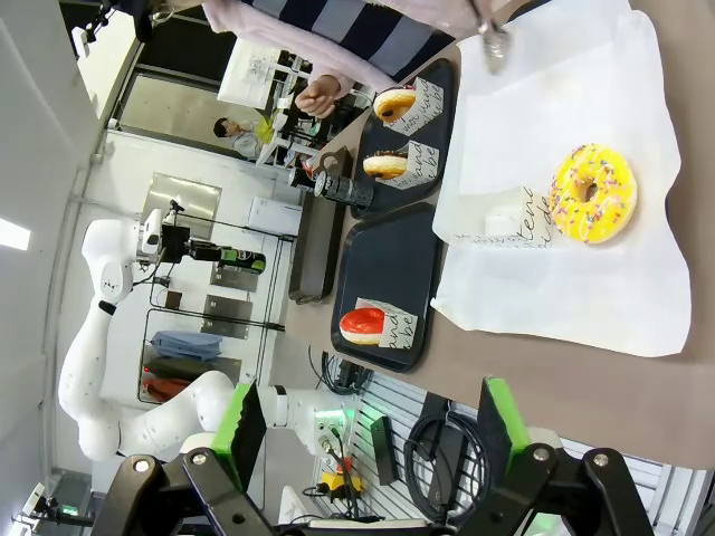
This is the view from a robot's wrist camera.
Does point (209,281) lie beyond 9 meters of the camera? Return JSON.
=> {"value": false}
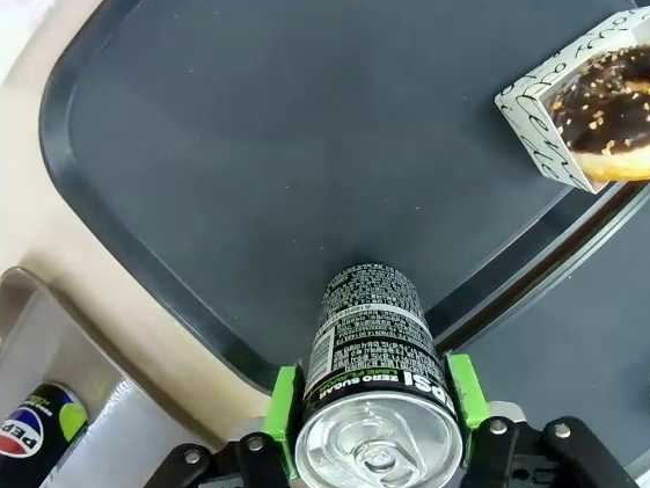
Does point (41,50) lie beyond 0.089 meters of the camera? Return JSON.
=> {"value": true}
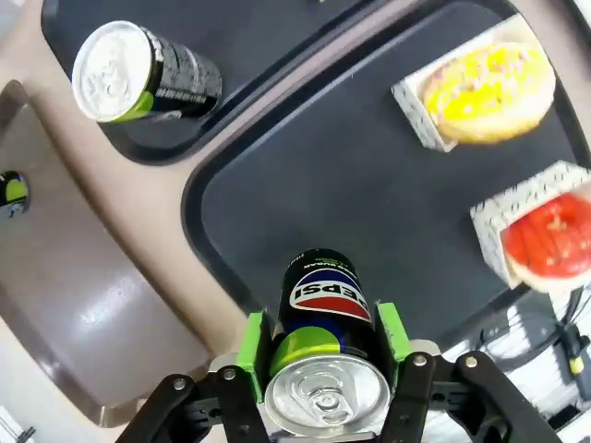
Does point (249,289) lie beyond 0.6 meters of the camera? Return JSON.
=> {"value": false}
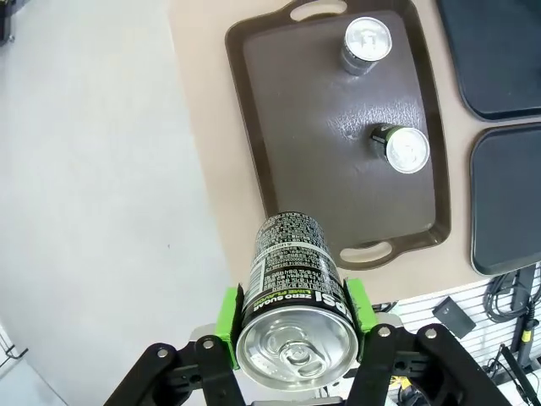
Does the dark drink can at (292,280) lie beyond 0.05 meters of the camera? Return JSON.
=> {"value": true}
